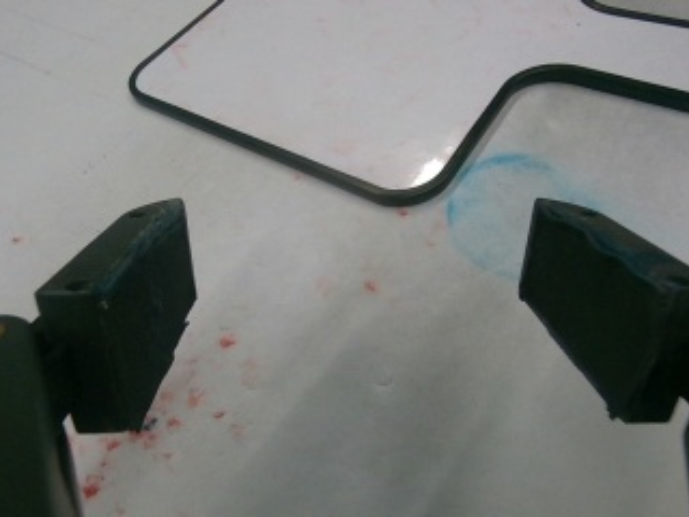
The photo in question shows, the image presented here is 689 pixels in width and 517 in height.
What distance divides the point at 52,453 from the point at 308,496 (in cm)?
7.5

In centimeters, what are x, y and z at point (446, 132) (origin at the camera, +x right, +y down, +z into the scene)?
(3.6, -4.5, 16.7)

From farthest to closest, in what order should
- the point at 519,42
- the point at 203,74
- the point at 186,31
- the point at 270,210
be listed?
the point at 186,31, the point at 203,74, the point at 519,42, the point at 270,210

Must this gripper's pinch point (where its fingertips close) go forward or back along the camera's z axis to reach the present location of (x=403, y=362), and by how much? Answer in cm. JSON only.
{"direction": "forward", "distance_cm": 2.0}

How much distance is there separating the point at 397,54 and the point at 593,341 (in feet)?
0.491

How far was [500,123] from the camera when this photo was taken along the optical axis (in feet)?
0.556

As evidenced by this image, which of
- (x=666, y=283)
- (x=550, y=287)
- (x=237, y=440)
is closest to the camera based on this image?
(x=666, y=283)

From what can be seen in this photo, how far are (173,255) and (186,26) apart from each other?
0.603 ft

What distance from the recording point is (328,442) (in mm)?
119

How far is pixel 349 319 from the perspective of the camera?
0.449 ft

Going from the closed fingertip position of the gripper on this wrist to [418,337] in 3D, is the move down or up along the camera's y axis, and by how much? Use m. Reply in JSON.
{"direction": "down", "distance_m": 0.026}

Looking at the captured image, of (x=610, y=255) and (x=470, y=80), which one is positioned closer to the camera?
(x=610, y=255)

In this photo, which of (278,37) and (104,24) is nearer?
(278,37)

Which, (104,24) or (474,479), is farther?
(104,24)

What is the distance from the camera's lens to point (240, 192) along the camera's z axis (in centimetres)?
17.0

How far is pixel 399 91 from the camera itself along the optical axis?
18.2 centimetres

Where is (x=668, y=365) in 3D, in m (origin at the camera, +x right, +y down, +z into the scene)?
(0.049, 0.016, 0.072)

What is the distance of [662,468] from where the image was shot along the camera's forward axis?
0.348 ft

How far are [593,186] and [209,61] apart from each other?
0.169 meters

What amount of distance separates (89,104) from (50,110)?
0.021 metres

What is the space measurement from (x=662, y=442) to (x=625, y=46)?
0.143 meters

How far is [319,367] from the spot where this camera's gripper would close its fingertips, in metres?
0.043

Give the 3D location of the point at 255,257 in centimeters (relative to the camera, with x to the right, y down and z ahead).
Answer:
(-3.0, 0.0, 15.3)

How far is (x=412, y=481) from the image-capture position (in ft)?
0.366

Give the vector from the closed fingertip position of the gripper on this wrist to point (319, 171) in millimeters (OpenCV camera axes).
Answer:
(-11, -26, 58)

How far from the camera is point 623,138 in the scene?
0.158 metres

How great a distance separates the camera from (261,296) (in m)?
0.146
